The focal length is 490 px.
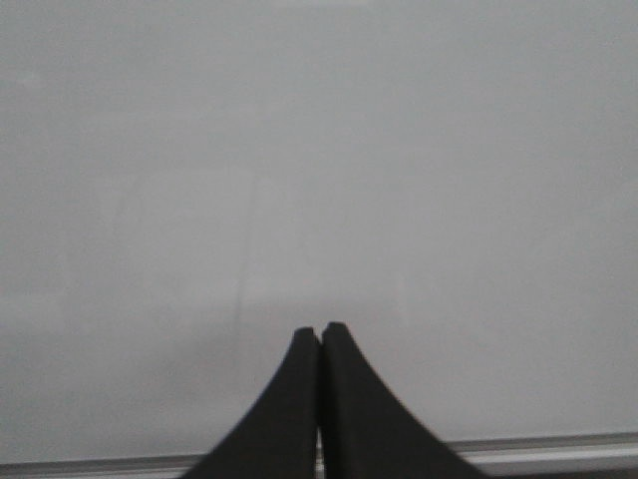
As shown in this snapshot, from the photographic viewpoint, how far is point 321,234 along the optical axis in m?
0.24

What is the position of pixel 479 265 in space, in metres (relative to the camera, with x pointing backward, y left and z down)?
(-0.255, -0.082, 0.019)

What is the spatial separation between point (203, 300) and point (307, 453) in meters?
0.20

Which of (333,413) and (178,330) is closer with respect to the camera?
(333,413)

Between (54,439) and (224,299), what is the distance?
0.11 m

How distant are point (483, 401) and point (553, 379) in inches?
1.54

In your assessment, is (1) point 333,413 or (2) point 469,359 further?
(2) point 469,359

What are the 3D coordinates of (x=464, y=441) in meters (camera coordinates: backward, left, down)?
(-0.259, -0.074, 0.112)

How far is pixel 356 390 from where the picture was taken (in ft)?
0.28

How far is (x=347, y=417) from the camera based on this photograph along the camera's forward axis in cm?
7.6

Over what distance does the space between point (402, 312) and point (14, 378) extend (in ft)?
0.66

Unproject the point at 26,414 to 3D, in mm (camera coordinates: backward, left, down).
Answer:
(-247, 149, 93)

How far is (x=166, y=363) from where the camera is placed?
25.4cm

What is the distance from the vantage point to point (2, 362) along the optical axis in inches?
9.84

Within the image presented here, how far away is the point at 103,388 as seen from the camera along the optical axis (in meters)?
0.25

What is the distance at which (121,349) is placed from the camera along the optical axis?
0.836 ft

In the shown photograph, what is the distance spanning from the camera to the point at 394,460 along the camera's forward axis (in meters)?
0.06

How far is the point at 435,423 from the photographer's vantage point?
0.26 metres

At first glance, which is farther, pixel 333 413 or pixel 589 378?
pixel 589 378

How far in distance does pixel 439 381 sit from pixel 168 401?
0.460 ft

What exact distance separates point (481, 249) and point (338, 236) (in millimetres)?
75
